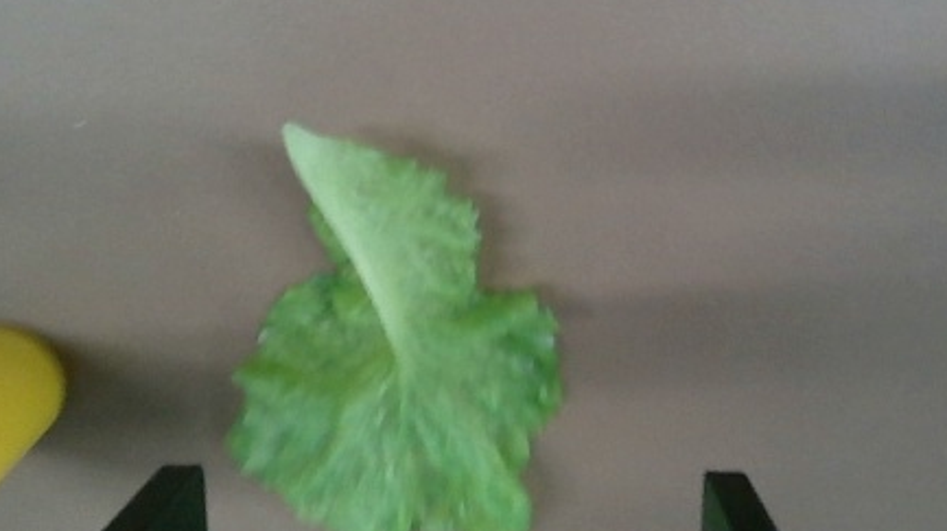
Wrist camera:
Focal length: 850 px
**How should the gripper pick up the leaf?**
Grip it gently by the thick stem so the thin, frilly edges don't tear or get crushed.

**Does the lettuce leaf at pixel (392,368) lie left or right of the jaws?**
left

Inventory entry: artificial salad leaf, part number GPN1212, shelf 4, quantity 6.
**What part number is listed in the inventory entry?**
GPN1212

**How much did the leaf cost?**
Can't tell from the photo

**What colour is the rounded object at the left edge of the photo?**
Yellow

